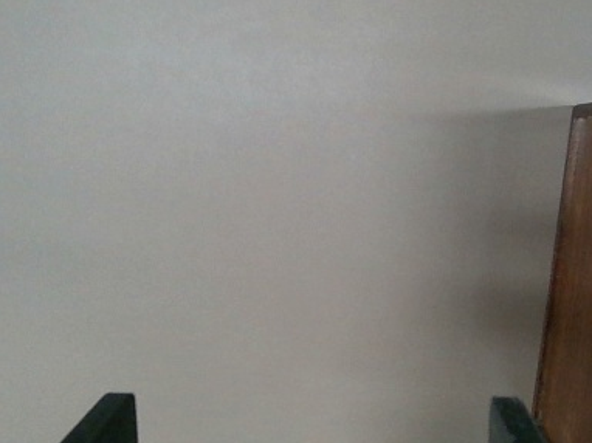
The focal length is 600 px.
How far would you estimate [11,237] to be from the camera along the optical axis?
2.341ft

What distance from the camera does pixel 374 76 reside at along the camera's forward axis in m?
0.607

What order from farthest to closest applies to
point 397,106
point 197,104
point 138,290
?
point 138,290 > point 197,104 > point 397,106

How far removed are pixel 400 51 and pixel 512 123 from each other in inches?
5.28

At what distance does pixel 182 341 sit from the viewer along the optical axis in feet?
2.275

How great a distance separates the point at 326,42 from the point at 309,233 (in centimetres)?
20.0

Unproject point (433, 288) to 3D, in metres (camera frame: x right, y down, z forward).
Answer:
(0.146, 0.071, 0.629)

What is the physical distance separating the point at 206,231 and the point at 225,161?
7.9 centimetres

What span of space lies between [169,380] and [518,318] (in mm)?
394

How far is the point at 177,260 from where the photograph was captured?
2.229 ft

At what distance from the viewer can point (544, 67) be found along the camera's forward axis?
0.572 metres

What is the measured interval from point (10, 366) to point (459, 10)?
0.646 meters

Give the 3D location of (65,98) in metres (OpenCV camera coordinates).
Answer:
(-0.250, -0.135, 0.675)

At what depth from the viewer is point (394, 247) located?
0.630 metres

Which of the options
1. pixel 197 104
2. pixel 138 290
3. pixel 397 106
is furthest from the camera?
pixel 138 290

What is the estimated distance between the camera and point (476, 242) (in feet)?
2.010

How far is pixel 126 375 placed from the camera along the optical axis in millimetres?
713

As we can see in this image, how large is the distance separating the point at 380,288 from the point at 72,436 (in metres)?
0.527

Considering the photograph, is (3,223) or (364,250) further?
(3,223)

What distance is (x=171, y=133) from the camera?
0.658m

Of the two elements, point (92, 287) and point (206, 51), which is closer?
point (206, 51)

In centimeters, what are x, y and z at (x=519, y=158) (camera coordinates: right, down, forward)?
(22.8, -6.4, 59.1)

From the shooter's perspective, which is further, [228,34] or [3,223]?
[3,223]
